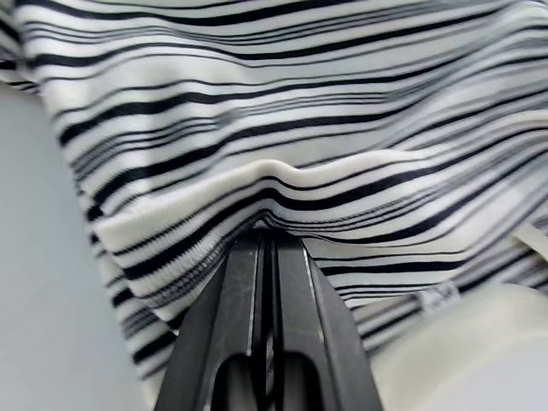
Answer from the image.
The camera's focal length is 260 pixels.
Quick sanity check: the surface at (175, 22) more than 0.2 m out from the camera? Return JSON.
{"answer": false}

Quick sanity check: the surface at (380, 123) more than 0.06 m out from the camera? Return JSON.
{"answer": true}

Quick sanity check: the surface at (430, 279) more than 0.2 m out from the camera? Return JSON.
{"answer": false}

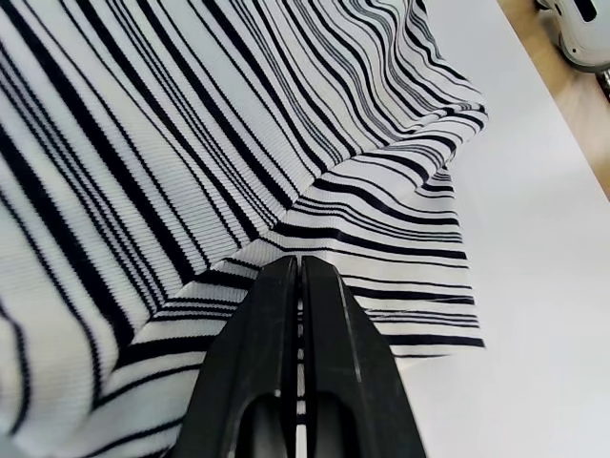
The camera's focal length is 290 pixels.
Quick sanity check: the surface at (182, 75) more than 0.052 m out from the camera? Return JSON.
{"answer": true}

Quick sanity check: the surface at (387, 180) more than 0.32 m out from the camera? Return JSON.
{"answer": false}

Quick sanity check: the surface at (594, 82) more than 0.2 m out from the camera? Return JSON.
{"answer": true}

